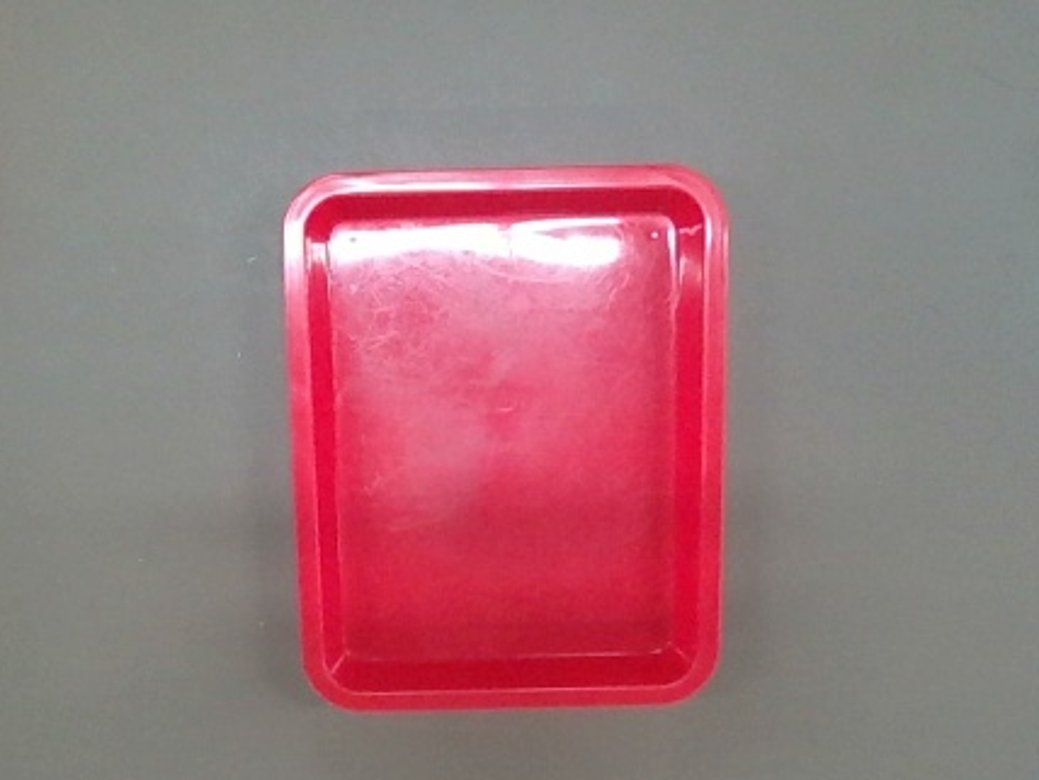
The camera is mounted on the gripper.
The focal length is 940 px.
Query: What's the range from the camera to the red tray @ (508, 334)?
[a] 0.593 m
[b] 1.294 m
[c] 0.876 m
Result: [a] 0.593 m
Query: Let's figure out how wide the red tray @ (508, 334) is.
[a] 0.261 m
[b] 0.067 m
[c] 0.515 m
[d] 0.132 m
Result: [a] 0.261 m
